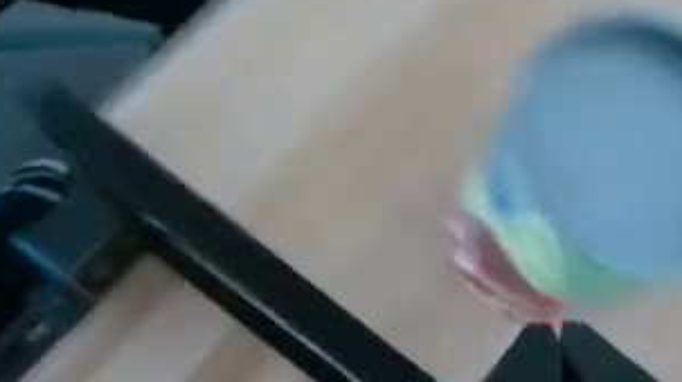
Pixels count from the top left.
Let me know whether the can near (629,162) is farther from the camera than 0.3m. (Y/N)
N

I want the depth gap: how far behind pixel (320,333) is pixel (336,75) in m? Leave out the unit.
0.052

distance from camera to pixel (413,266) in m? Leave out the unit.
0.215

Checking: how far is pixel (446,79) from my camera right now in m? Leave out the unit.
0.235

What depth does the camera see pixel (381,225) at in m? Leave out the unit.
0.219

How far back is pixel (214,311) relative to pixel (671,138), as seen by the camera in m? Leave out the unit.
0.190

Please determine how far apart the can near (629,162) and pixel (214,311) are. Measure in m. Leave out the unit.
0.238

